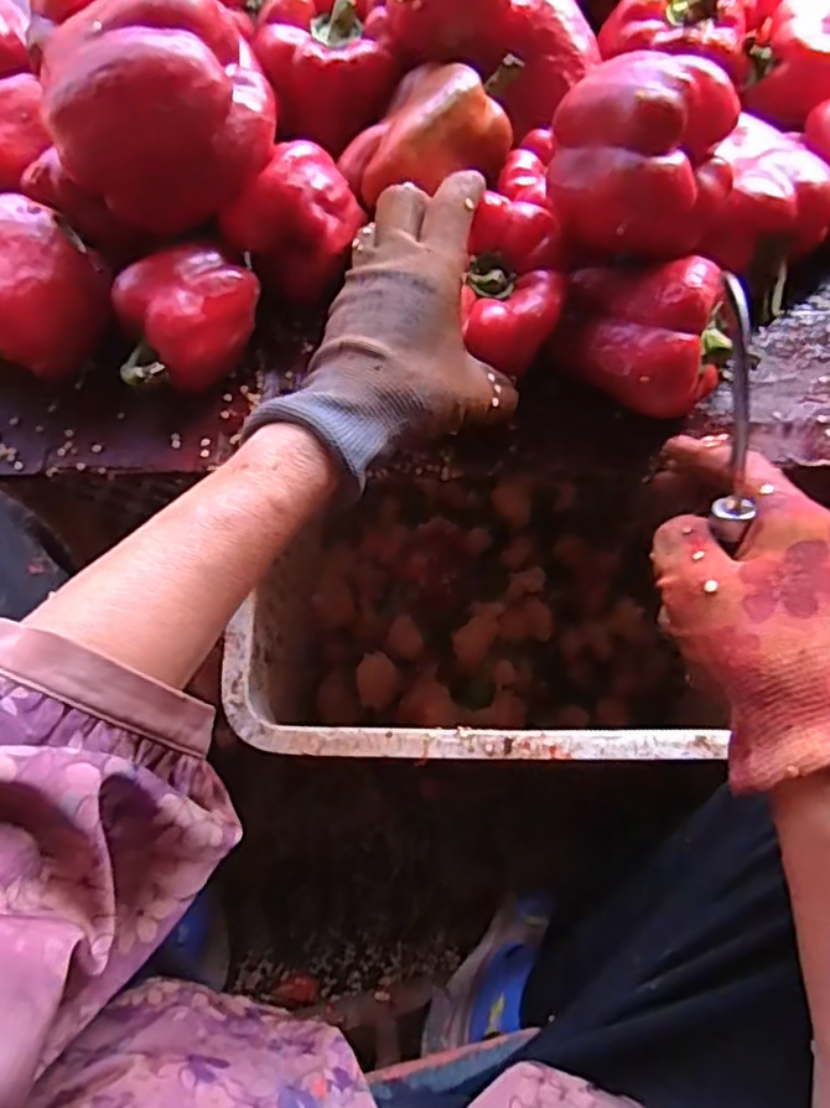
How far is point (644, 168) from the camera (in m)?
0.323
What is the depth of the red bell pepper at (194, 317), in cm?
40.9
